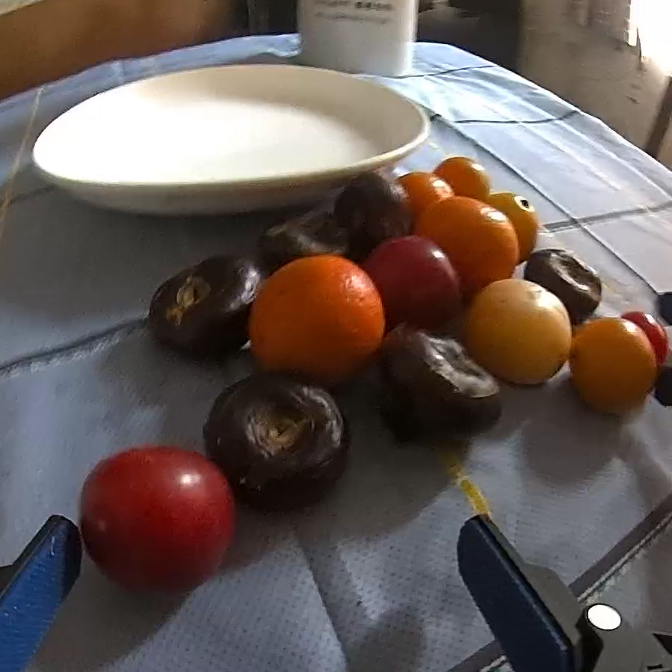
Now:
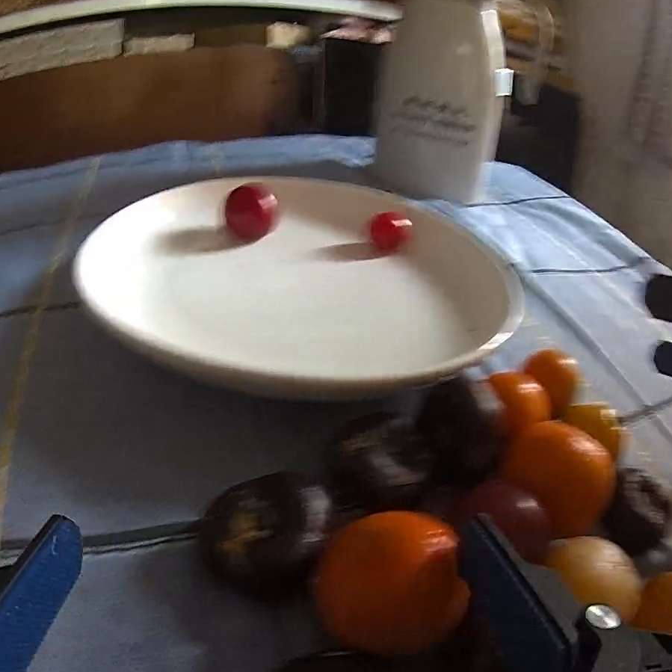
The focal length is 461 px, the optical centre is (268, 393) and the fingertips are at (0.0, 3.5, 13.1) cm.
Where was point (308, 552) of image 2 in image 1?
[240, 307]
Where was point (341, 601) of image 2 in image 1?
[271, 330]
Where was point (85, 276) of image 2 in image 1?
[41, 156]
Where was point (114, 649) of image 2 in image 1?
[88, 424]
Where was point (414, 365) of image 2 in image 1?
[327, 166]
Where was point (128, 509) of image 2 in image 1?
[92, 320]
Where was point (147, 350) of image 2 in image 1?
[95, 190]
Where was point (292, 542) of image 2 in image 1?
[225, 300]
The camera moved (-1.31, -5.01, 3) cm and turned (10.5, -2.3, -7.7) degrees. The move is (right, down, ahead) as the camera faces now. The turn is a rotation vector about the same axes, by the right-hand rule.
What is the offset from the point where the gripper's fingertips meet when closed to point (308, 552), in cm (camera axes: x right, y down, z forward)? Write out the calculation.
In image 1: (240, 307)
Lens distortion: small
With the camera's turn undone = (240, 307) rotated by (-10.5, 2.3, 7.7) degrees = (265, 391)
Shift in y = 391 − 552 = -161 px
Pixels from centre = 391 − 393 = -2 px
Depth = (focal length × move down − pixels from centre × move ahead) ÷ shift = (461 × (-5.01) − (-2) × 3) ÷ (-161) = (-2309.61 − (-6)) ÷ (-161) = -2303.61 ÷ (-161) = 14.3 cm
Right of the camera ≈ 1.3 cm
Down from the camera ≈ 5.2 cm
From the fingertips = (right, down, depth) − fingertips = (1.3, 5.2, 14.3) − (0.0, 3.5, 13.1) = (1.3, 1.7, 1.2) cm
Between the fingers? no
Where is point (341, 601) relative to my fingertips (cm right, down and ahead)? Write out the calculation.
In image 1: (271, 330)
Lens distortion: too large to triangulate
Depth by eye ≈ 11.2 cm
Right of the camera ≈ 1.9 cm
Down from the camera ≈ 5.5 cm
From the fingertips = (right, down, depth) − fingertips = (1.9, 5.5, 11.2) − (0.0, 3.5, 13.1) = (1.9, 2.0, -1.9) cm
Between the fingers? maybe
